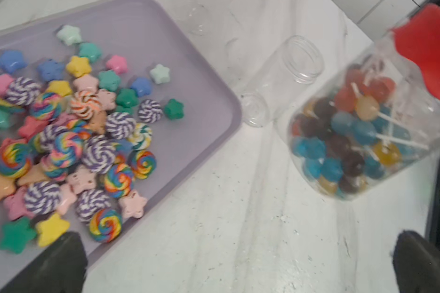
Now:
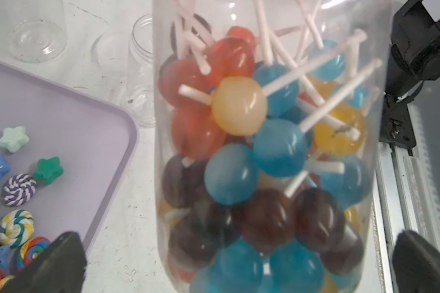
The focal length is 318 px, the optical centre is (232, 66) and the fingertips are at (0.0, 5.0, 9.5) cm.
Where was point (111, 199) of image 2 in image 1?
[203, 160]
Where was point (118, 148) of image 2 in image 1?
[221, 125]
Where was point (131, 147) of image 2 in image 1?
[230, 130]
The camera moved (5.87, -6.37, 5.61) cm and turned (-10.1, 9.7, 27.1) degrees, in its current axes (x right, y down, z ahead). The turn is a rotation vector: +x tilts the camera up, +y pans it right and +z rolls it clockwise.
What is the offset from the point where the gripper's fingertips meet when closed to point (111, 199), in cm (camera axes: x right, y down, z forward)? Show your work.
In image 1: (203, 160)
Lens distortion: small
Without the rotation = (203, 160) rotated by (10.1, -9.7, -27.1) degrees = (184, 120)
Shift in y = 120 - 199 = -79 px
Pixels from centre = 120 - 66 = 54 px
Depth = (focal length × move down - pixels from centre × move ahead) / shift = (318 × (-6.37) - 54 × 5.61) / (-79) = (-2025.66 - 302.94) / (-79) = -2328.6 / (-79) = 29.5 cm
Right of the camera ≈ -11.3 cm
Down from the camera ≈ 11.6 cm
Offset = (right, down, depth) - fingertips = (-11.3, 11.6, 29.5) - (0.0, 5.0, 9.5) = (-11.3, 6.6, 20.0) cm
Would the fingertips close on that exact spot? no
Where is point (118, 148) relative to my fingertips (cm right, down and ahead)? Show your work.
In image 1: (221, 125)
Lens distortion: small
Without the rotation = (221, 125) rotated by (10.1, -9.7, -27.1) degrees = (184, 82)
Shift in x = 184 - 118 = 66 px
Pixels from centre = 184 - 232 = -48 px
Depth = (focal length × move right - pixels from centre × move ahead) / shift = (318 × 5.87 - (-48) × 5.61) / 66 = (1866.66 - (-269.28)) / 66 = 2135.94 / 66 = 32.4 cm
Right of the camera ≈ -11.7 cm
Down from the camera ≈ 7.9 cm
Offset = (right, down, depth) - fingertips = (-11.7, 7.9, 32.4) - (0.0, 5.0, 9.5) = (-11.7, 2.9, 22.9) cm
Would the fingertips close on that exact spot? no
